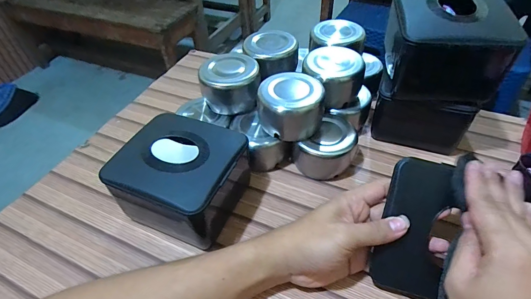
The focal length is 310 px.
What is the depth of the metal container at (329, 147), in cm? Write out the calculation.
Edge pixels: (301, 173), (352, 126)
True span ≈ 9.3 cm
Span in pixels = √((352 − 301)² + (173 − 126)²) = 69 px
Depth = focal length × true span / span in pixels = 310 × 9.3 / 69 = 41.8 cm
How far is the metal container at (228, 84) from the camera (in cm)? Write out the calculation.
Edge pixels: (198, 79), (260, 79)
True span ≈ 8.6 cm
Span in pixels = 260 − 198 = 62 px
Depth = focal length × true span / span in pixels = 310 × 8.6 / 62 = 43.0 cm
